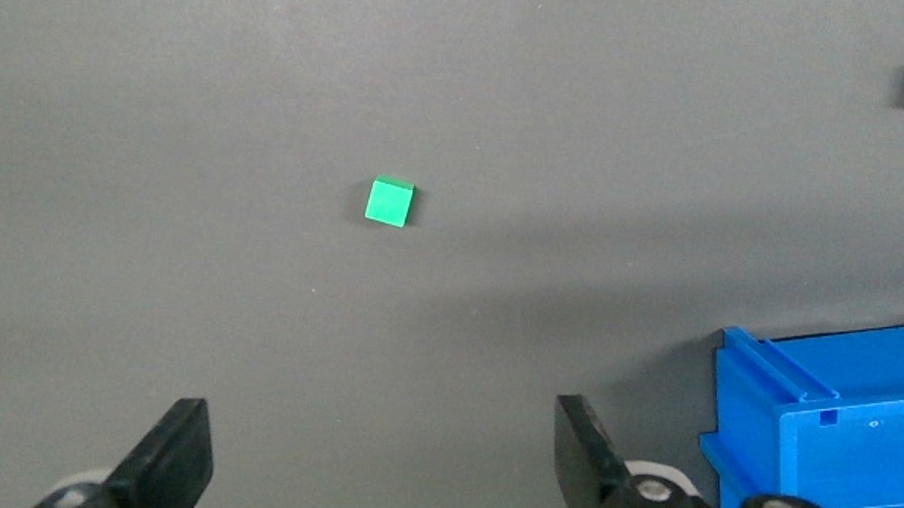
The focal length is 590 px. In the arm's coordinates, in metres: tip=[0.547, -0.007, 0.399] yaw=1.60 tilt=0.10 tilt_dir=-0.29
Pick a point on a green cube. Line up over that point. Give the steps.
Green cube: at (391, 195)
Where the gripper would land: (424, 200)
Offset right in the image: about -0.028 m
Offset up in the image: about 0.010 m
Image right, in the arm's axes = (cos(yaw), sin(yaw)) = (cos(1.60), sin(1.60)) = (-0.029, 1.000)
Image up, in the arm's axes = (-sin(yaw), cos(yaw)) = (-1.000, -0.029)
Move = offset right * image right + offset up * image up = -0.028 * (-0.029, 1.000) + 0.010 * (-1.000, -0.029) = (-0.009, -0.028) m
Goal = tip + move = (0.547, -0.007) + (-0.009, -0.028) = (0.538, -0.035) m
Distance to move = sqrt((-0.009)^2 + (-0.028)^2) = 0.029 m
Lined up before the move (within 0.02 m)? 0.029 >= 0.02, so no
